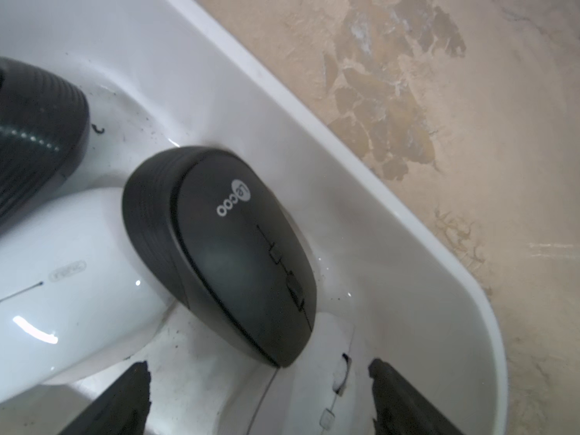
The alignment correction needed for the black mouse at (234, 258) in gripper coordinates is 11 mm to the left and 35 mm up.
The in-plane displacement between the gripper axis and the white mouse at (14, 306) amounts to 84 mm to the left and 27 mm up.
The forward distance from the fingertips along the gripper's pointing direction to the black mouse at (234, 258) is 21 mm.
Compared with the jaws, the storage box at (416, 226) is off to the right.
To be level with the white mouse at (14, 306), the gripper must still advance 5 mm.
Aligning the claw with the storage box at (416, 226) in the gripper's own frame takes 55 mm to the right and 47 mm up.
